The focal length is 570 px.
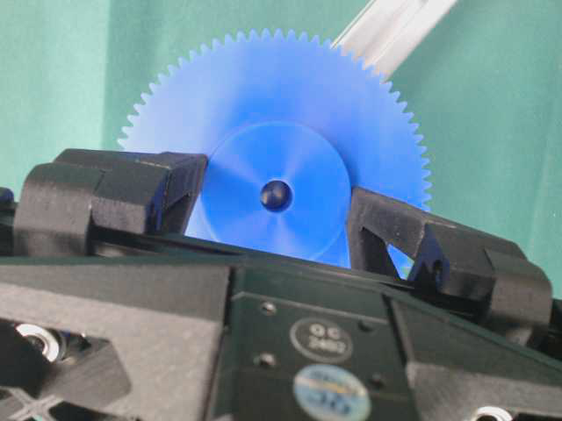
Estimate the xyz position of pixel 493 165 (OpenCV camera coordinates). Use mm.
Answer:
(109, -27, 288)

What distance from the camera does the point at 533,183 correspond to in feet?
0.958

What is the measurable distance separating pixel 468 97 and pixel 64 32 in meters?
0.196

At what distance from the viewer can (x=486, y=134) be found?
11.18 inches

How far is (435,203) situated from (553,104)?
7.6cm

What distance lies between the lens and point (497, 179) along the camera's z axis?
0.290 meters

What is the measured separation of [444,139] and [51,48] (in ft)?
0.635

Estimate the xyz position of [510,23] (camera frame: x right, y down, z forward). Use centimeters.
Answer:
(11.4, -9.6, 27.9)

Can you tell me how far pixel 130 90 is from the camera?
0.268 m

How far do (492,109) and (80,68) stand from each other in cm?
20.0

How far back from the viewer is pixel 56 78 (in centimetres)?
26.7

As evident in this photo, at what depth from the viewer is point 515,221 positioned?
296 mm

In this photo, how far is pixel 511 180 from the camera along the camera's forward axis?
0.953ft

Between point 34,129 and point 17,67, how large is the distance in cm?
3.0

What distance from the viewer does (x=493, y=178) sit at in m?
0.289

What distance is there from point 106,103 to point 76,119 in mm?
16

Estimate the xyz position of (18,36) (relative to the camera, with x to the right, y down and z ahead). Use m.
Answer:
(-0.121, -0.085, 0.266)

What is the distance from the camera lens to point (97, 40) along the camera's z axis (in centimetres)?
26.8
